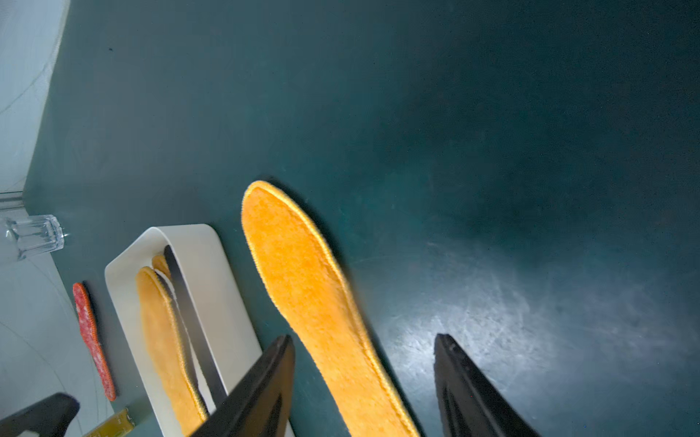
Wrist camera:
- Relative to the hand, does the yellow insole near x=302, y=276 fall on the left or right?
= left
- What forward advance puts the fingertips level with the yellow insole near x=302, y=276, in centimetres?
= 7.8
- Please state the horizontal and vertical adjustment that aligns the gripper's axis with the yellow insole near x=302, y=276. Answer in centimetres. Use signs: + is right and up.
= [-3.9, -3.0]
